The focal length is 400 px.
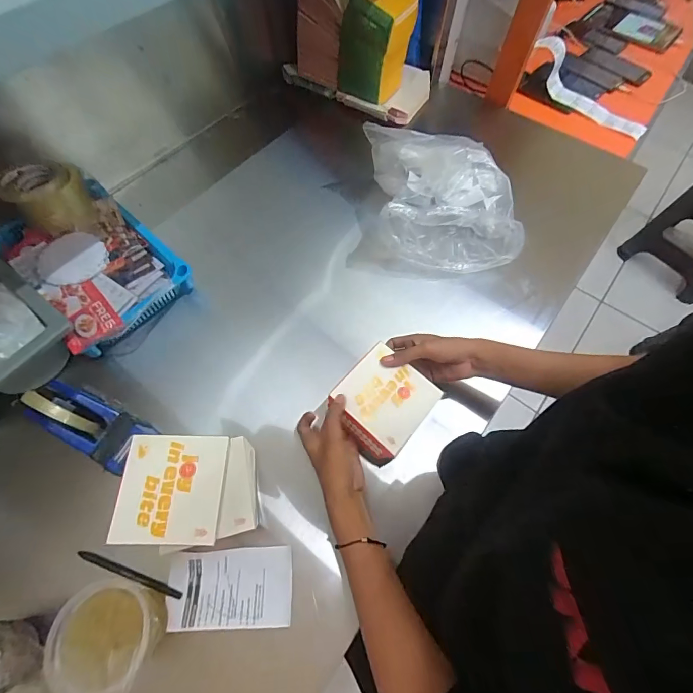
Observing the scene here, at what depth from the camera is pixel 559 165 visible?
2.891ft

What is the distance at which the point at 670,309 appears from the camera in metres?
1.623

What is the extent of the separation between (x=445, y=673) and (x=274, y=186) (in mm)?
769

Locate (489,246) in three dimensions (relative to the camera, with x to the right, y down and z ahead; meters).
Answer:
(0.242, -0.172, 0.673)

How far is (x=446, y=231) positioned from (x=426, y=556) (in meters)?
0.510

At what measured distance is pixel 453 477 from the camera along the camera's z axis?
0.514 meters

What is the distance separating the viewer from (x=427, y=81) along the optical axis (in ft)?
2.871

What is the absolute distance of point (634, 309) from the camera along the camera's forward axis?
5.418 ft

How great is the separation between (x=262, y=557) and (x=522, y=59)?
3.466 ft

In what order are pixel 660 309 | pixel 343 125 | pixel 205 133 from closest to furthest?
pixel 205 133
pixel 343 125
pixel 660 309

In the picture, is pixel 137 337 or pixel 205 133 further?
pixel 205 133

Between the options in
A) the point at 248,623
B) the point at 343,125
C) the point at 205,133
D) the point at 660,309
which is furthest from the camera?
the point at 660,309

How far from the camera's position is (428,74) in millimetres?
866

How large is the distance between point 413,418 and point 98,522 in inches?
23.14

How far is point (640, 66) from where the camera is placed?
1014mm

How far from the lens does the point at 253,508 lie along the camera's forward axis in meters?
0.472

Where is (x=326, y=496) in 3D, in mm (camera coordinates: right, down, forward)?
(-23, 166, 457)

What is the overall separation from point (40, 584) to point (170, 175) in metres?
0.754

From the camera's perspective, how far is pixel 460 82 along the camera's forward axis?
3.252 ft

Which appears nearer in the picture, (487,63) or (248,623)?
(248,623)

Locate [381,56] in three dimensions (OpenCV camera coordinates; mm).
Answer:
(70, -583, 761)

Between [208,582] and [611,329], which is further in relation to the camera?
[611,329]

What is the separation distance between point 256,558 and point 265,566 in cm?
1.4
